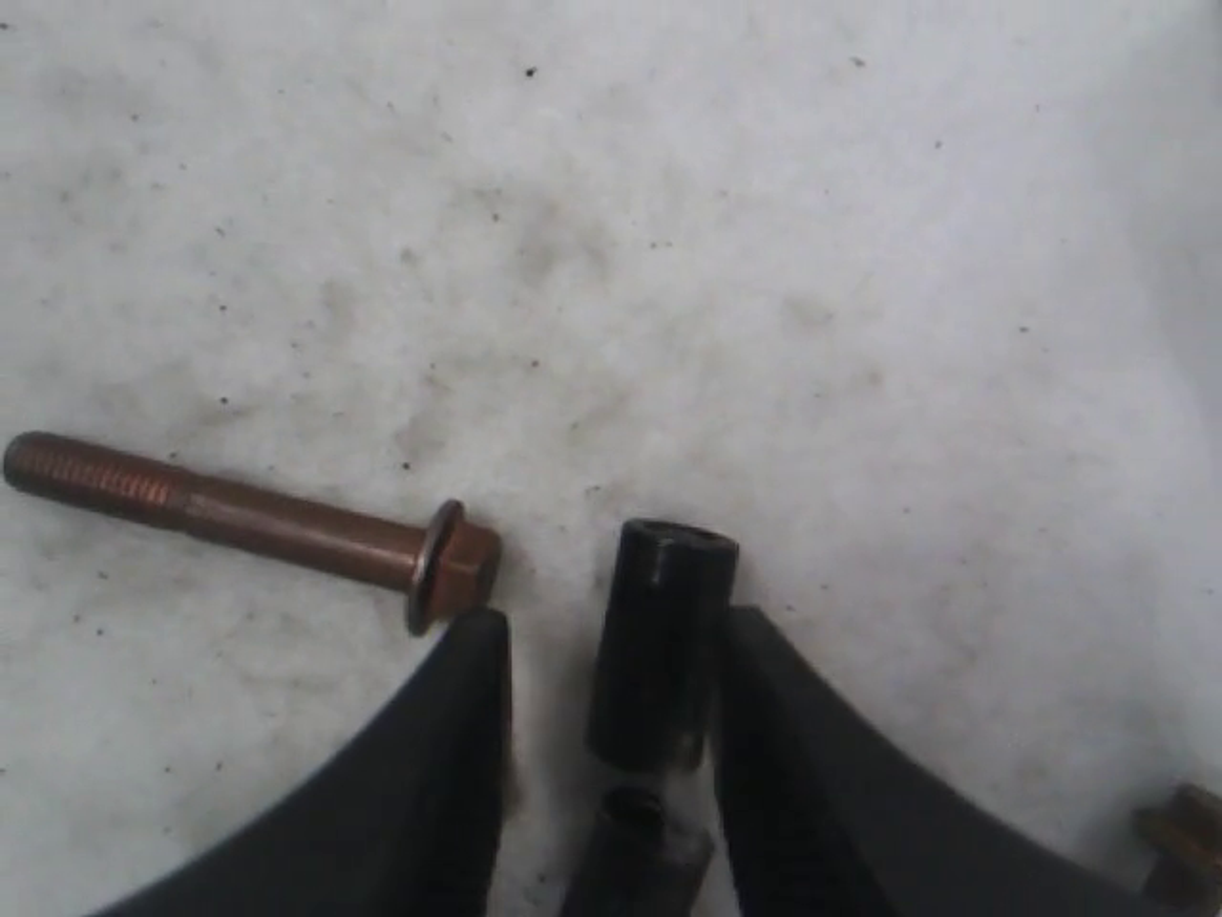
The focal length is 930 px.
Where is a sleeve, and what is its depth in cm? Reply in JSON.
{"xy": [663, 623], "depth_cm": 13.3}
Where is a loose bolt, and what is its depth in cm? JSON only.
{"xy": [247, 526], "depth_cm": 13.8}
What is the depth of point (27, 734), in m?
0.147
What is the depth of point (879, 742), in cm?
8.5
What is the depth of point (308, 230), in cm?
14.5
